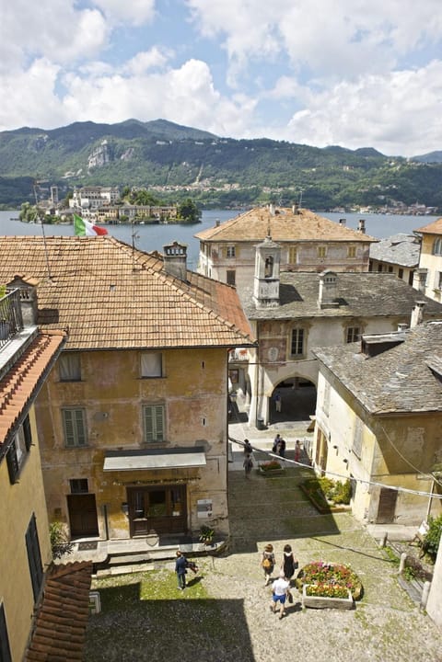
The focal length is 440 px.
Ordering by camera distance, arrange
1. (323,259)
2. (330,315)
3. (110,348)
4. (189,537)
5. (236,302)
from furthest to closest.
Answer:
(323,259) > (330,315) > (236,302) > (189,537) > (110,348)

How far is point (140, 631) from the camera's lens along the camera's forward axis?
47.7ft

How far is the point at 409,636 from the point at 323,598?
282cm

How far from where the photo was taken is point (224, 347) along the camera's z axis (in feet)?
54.1

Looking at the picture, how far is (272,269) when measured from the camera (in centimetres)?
3042

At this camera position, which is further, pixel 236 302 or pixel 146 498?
pixel 236 302

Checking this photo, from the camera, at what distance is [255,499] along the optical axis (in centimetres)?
2212

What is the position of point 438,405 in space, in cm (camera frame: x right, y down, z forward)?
(885, 305, 1784)

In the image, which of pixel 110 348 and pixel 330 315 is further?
pixel 330 315

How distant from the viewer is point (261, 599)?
1579 centimetres

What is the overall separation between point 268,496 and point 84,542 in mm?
9122

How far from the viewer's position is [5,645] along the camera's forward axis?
302 inches

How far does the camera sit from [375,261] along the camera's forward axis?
5844 centimetres

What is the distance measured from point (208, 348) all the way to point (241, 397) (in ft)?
65.7

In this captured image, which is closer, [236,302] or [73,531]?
[73,531]

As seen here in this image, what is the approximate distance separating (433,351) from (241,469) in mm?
12131

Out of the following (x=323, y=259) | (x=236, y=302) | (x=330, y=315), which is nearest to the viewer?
(x=236, y=302)

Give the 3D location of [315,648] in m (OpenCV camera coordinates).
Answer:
(2.98, 10.06, 13.88)

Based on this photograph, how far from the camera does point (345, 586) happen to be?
15.8 metres

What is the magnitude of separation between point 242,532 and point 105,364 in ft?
32.0

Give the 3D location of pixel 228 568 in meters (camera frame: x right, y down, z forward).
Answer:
(0.31, 9.45, 17.42)

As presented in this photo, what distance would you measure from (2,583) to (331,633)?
37.7ft

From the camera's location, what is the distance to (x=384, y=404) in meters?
17.9
